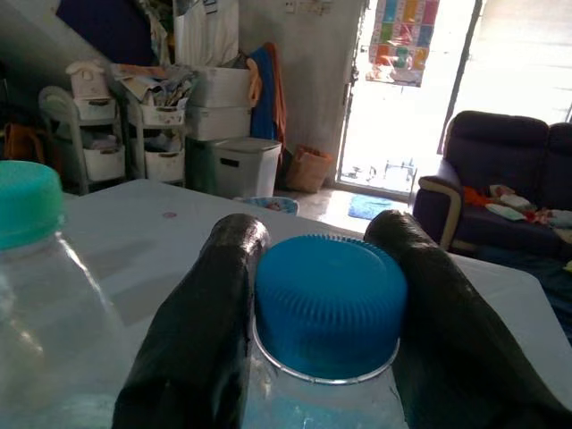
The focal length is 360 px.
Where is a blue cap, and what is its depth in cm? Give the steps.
Location: (331, 295)
Opposite edges: (256, 302), (402, 313)
Size in the image = sqrt((402 - 256)^2 + (313 - 302)^2) = 146 px
Actual size ≈ 2.7 cm
Depth = focal length * actual size / size in the image = 360 * 2.7 / 146 = 6.7 cm
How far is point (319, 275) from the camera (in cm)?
6.9
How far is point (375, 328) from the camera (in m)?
0.063
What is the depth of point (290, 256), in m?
0.074
